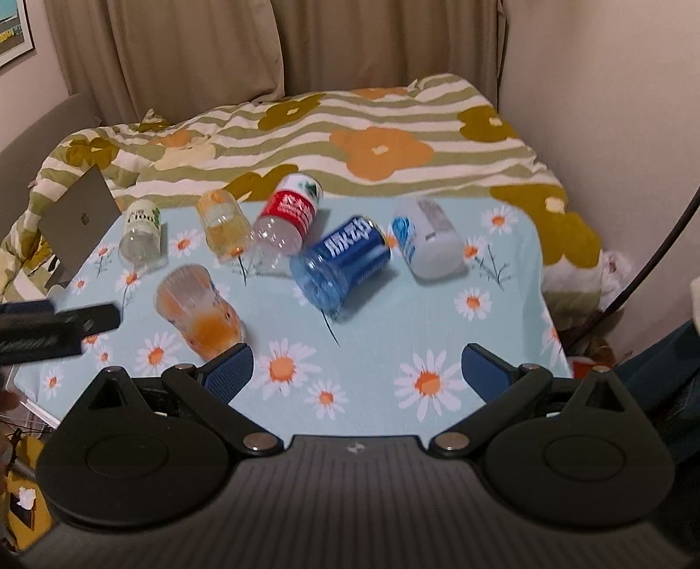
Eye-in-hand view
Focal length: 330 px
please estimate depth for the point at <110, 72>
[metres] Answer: 1.061
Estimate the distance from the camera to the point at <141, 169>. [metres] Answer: 0.935
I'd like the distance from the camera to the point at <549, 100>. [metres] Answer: 0.743
